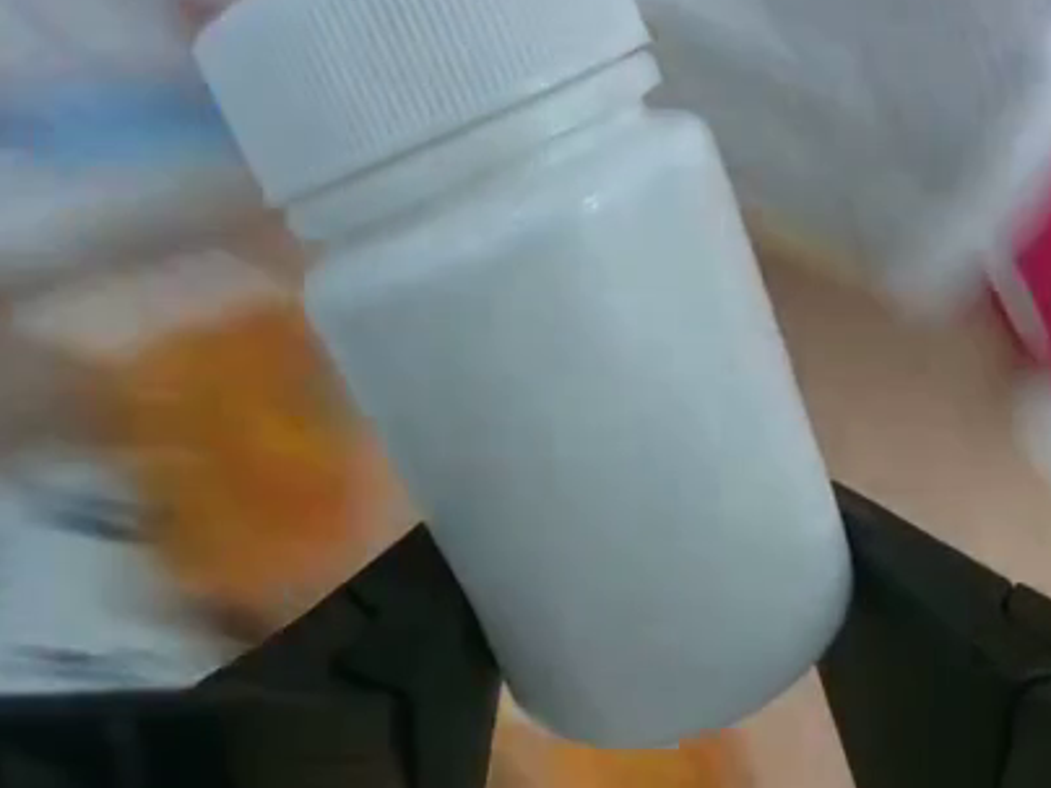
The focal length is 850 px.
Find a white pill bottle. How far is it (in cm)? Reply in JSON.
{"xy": [539, 305], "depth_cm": 6.6}
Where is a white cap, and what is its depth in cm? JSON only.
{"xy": [435, 16], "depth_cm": 6.2}
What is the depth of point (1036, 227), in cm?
16.5
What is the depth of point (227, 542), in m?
0.191
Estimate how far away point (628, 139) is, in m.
0.067
